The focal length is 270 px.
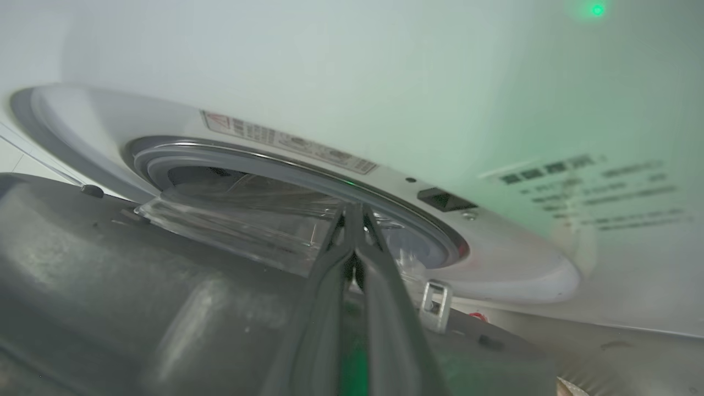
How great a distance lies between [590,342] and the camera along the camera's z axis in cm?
42.0

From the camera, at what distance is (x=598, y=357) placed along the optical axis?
40.6 cm

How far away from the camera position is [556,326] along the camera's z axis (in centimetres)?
45.9

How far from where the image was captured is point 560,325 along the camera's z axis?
17.87 inches

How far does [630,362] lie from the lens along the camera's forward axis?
14.68 inches

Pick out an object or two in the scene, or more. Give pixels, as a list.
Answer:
- glass bowl [236, 231]
